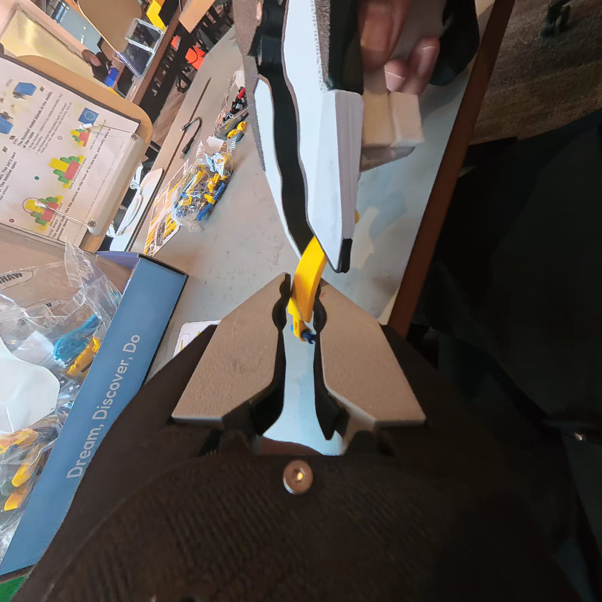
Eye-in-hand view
The image puts the blue box seen at <107, 391> at a depth of 26.5 cm.
The image puts the picture sheet seen at <49, 156> at a depth of 45.5 cm.
The image puts the point at <120, 257> at a depth of 34.0 cm.
The image puts the point at <115, 167> at a depth of 48.4 cm.
The image puts the point at <253, 330> at a depth of 9.2 cm.
The image puts the point at <440, 121> at a depth of 15.5 cm.
distance from the blue box seen at <107, 391> to the picture sheet seen at <49, 156> is roughly 47.4 cm
